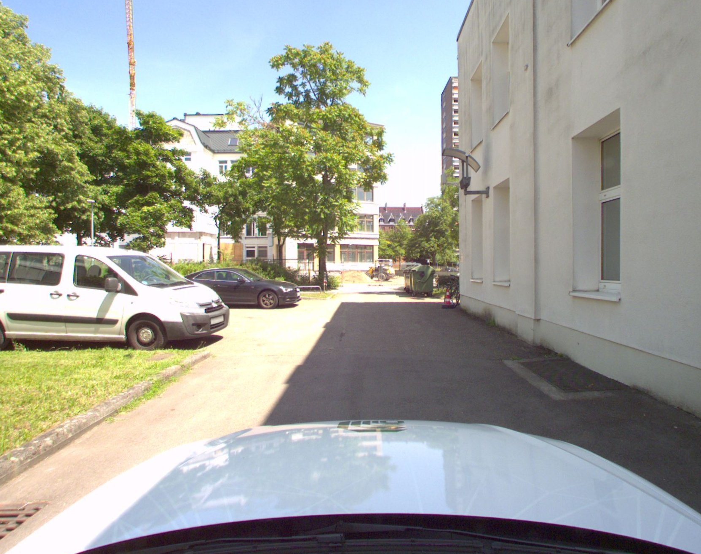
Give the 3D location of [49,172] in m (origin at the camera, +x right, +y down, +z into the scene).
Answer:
(-14.59, -5.02, 20.39)

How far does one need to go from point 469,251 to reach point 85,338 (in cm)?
940

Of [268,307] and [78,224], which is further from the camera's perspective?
[78,224]

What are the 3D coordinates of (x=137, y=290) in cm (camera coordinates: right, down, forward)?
(-368, 23, 730)

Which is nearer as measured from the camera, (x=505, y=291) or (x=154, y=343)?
(x=154, y=343)

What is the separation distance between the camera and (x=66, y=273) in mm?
7485

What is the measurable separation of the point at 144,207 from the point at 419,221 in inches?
1916

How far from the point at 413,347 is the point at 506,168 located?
14.4 ft

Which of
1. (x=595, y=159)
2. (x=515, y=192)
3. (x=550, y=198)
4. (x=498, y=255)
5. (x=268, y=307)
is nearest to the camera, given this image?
(x=595, y=159)

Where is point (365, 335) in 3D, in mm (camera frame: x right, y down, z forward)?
(357, 1217, 8731)

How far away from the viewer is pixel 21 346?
7075 millimetres

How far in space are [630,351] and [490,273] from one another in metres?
5.33

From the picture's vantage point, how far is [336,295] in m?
20.1

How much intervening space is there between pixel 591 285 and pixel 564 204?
1261 millimetres

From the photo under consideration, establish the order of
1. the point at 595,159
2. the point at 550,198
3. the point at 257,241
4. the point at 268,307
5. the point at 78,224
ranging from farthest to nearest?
1. the point at 257,241
2. the point at 78,224
3. the point at 268,307
4. the point at 550,198
5. the point at 595,159

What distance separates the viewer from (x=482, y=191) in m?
10.0

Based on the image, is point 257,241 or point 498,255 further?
point 257,241

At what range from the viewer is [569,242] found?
596 centimetres

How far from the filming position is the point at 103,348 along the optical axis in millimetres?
6939

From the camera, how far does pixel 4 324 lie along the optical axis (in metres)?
7.55

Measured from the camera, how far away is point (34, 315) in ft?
24.7

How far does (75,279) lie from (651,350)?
8875 millimetres

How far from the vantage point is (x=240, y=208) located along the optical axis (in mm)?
24492
